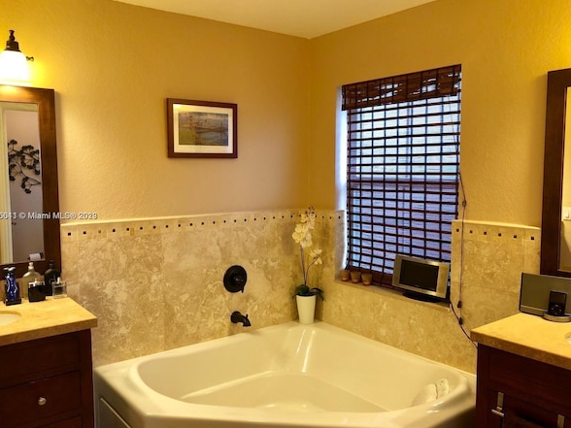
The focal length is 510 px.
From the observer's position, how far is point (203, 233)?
9.91ft

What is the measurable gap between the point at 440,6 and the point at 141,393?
241cm

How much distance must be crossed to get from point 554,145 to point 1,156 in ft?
8.13

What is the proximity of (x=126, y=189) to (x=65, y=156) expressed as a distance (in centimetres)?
35

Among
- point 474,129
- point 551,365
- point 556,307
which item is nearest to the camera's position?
point 551,365

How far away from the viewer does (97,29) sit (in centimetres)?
262

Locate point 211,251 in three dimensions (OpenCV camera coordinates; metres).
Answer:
(-0.44, 0.23, 3.06)

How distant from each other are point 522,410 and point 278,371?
1647 mm

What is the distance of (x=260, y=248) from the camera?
3284 millimetres

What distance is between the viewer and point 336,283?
131 inches

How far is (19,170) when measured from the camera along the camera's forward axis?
7.95ft

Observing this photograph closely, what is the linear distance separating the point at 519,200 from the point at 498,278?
379 millimetres

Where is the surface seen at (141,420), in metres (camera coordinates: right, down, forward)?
(-0.61, 0.88, 2.18)

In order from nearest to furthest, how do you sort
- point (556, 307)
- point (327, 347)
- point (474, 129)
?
point (556, 307)
point (474, 129)
point (327, 347)

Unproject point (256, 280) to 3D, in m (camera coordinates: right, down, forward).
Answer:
(-0.18, 0.43, 3.28)

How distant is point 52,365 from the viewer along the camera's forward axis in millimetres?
2060

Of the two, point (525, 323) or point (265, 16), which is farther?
point (265, 16)

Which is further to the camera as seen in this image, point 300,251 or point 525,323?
point 300,251

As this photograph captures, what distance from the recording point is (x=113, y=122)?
8.84ft

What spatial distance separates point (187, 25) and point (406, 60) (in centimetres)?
124

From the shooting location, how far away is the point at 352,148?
331 cm

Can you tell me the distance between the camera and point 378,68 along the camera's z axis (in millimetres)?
3000
